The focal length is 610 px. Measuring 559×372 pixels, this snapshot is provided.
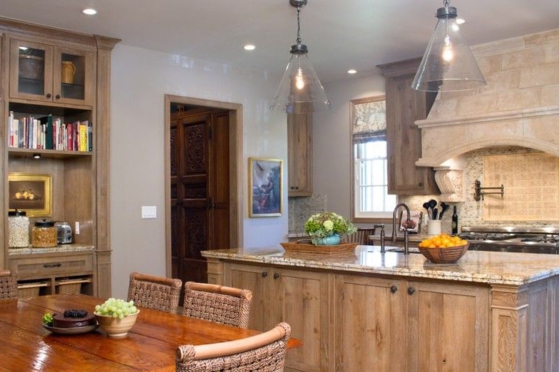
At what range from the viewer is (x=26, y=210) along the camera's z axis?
5.32 m

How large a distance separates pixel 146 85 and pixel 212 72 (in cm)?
80

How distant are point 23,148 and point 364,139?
3.83 metres

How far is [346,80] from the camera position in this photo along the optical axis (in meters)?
7.28

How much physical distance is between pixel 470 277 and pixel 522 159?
3.26 meters

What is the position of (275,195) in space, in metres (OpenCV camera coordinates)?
(-0.04, 0.11, 6.89)

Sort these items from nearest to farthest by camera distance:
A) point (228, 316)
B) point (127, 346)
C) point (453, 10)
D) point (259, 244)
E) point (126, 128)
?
point (127, 346), point (228, 316), point (453, 10), point (126, 128), point (259, 244)

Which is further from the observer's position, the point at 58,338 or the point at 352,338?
the point at 352,338

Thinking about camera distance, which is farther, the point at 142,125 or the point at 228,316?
the point at 142,125

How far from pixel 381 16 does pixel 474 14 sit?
728 mm

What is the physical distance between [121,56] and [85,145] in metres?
0.93

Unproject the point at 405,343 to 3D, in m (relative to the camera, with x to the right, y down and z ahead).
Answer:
(0.70, 0.88, 3.36)

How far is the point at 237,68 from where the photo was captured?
6.54m

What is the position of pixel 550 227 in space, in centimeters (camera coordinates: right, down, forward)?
(253, 39, 566)

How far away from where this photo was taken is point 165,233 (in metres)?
5.87

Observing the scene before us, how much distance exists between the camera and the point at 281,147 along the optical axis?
6998 millimetres

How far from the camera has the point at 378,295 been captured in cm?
349

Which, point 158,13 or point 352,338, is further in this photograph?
point 158,13

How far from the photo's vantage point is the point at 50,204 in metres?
5.48

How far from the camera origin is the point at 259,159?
263 inches

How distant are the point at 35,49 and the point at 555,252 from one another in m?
4.61

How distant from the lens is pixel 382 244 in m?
4.14

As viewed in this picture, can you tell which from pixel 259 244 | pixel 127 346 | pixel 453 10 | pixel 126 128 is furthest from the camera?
pixel 259 244
